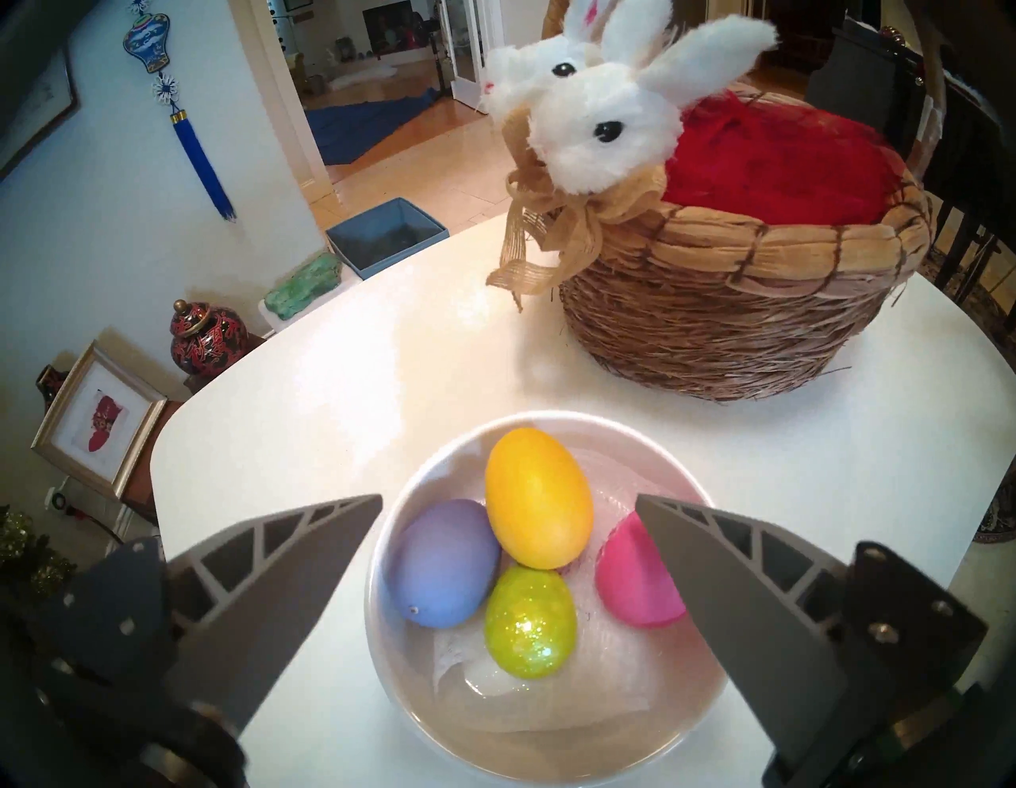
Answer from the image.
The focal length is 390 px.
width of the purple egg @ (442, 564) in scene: 0.039 meters.
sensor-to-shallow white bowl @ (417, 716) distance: 0.110 meters.
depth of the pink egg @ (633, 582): 0.132 meters.
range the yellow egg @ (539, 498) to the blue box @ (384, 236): 1.559 meters.
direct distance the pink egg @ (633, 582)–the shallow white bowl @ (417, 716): 0.085 meters.
